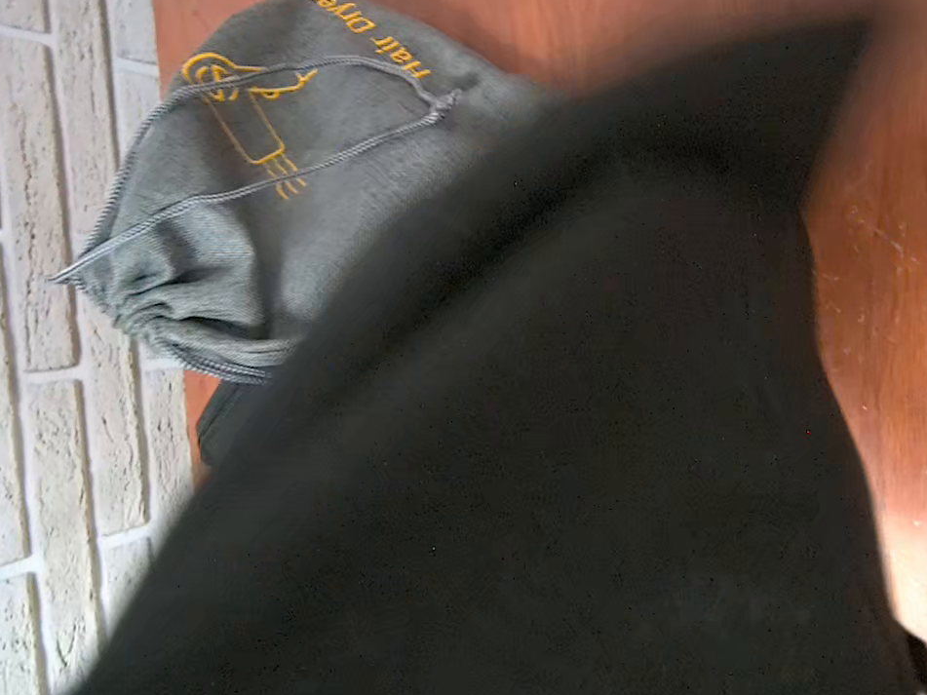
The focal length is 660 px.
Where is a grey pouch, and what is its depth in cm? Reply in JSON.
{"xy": [285, 189], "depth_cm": 30.6}
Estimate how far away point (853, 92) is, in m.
0.238
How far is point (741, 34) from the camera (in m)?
0.260
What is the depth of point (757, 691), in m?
0.082
